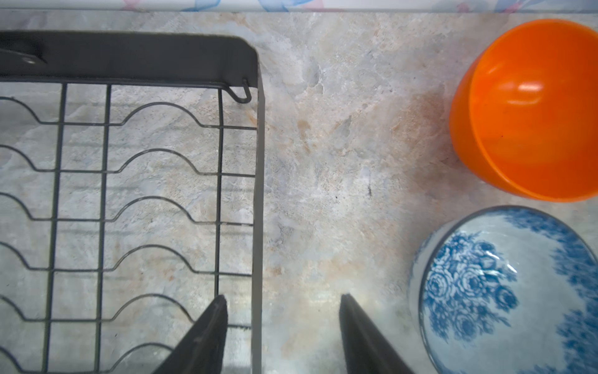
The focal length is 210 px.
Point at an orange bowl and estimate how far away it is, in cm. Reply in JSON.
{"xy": [524, 109], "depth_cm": 16.0}
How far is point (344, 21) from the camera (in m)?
0.199
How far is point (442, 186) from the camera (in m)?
0.187
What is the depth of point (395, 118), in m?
0.192
